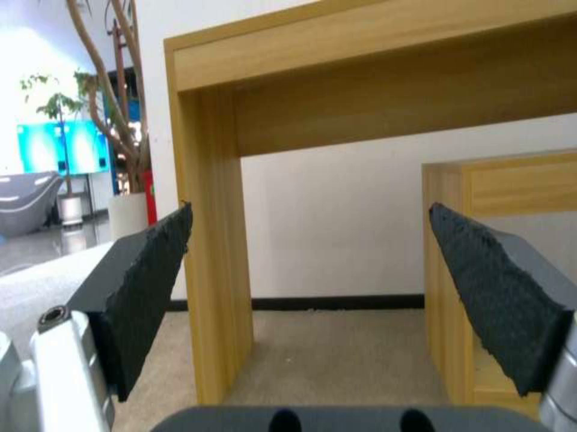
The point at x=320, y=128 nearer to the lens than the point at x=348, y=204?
Yep.

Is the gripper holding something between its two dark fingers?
No, nothing is held.

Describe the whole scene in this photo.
A robot gripper with two dark, open fingers faces light wooden furniture standing against a white wall with a dark baseboard. The floor in front is covered in beige-grey carpet. On the left, the view opens to a brighter area with potted plants, a grey seat-like object and bright blue screens.

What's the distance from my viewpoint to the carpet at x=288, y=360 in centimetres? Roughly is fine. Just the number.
102

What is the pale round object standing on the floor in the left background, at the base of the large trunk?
It is a plant pot.

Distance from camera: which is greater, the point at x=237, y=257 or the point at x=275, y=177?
point at x=275, y=177

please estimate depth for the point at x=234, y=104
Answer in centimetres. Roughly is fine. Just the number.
102

